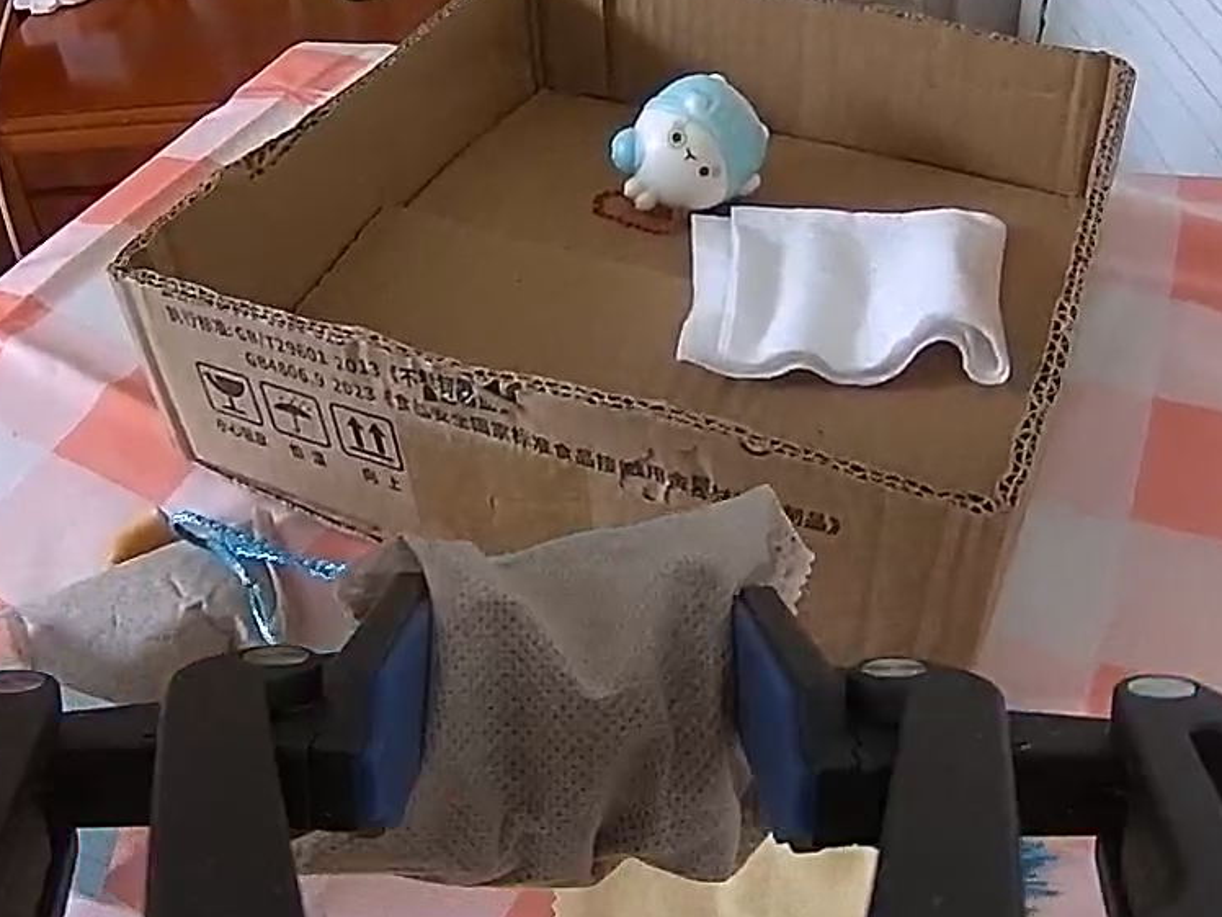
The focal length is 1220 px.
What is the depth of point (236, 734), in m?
0.089
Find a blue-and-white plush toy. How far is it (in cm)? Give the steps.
Location: (696, 146)
Endpoints: (620, 173), (758, 119)
Apparent size = √((758 − 620)² + (173 − 119)²) = 148 px
Actual size ≈ 5.2 cm
Distance = focal length × actual size / apparent size = 1220 × 5.2 / 148 = 42.9 cm
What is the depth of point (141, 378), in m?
0.407
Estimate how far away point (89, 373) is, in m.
0.409
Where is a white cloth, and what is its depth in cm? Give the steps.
Location: (842, 293)
Endpoints: (694, 294), (998, 298)
Apparent size = √((998 − 694)² + (298 − 294)²) = 304 px
Actual size ≈ 9.5 cm
Distance = focal length × actual size / apparent size = 1220 × 9.5 / 304 = 38.1 cm
